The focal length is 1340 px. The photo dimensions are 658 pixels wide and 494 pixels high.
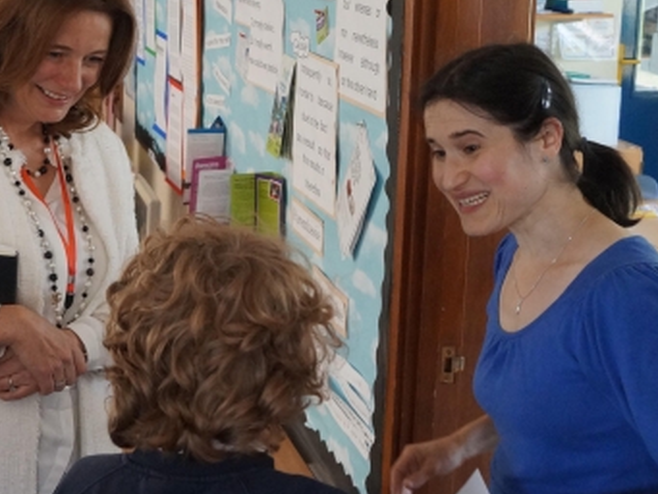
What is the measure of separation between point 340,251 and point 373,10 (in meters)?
0.43

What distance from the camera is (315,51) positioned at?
232 centimetres

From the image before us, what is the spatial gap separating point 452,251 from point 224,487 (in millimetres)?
763

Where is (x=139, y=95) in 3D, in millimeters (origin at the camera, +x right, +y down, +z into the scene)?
(-696, -560, 4931)

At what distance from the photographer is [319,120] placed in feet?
7.59

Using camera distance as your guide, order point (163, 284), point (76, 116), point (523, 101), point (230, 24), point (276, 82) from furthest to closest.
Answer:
point (230, 24) → point (276, 82) → point (76, 116) → point (523, 101) → point (163, 284)

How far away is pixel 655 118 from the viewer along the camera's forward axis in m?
6.64

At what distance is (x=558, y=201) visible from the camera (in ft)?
5.58

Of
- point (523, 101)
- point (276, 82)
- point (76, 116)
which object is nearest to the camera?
point (523, 101)

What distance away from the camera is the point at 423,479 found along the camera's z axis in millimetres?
1876

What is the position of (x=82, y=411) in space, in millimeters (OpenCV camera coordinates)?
(-364, 244, 1959)

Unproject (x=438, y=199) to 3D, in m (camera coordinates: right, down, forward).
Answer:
(0.15, -0.06, 1.88)

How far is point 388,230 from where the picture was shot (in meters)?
1.98

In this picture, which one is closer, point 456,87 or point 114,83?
point 456,87

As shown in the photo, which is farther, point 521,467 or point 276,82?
point 276,82

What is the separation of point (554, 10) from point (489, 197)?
3809mm

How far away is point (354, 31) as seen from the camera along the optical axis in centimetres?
210

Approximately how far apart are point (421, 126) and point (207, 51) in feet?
5.37

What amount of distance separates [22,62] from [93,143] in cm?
24

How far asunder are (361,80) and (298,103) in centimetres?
38

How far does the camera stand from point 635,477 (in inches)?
63.2

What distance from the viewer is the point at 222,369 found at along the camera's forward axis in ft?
4.00
